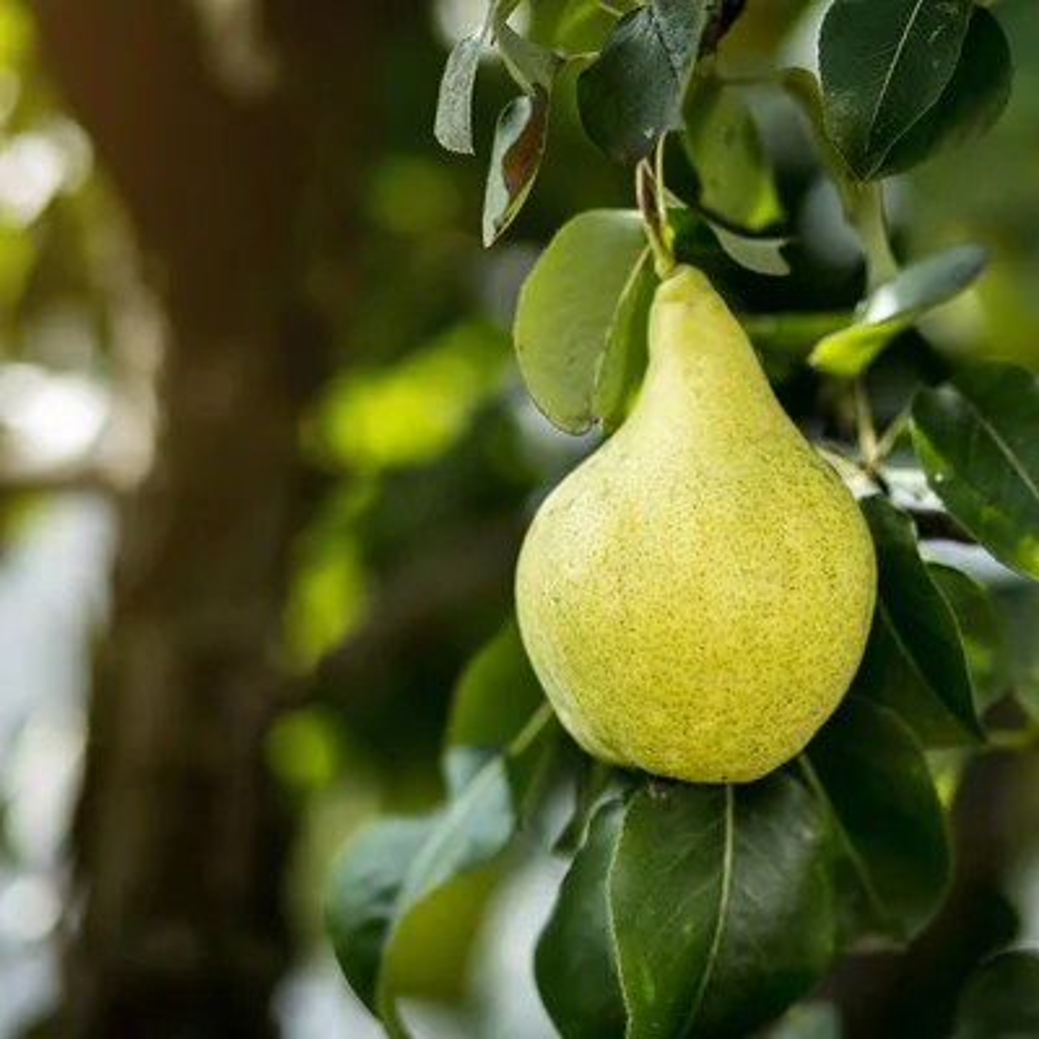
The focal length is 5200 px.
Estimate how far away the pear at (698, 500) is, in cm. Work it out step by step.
Edges: (691, 267), (691, 784)
Actual size ~ 10.1 cm
Size in pixels = 784 - 267 = 517 px
Distance from the camera = focal length * actual size / size in pixels = 5200 * 10.1 / 517 = 101.6 cm
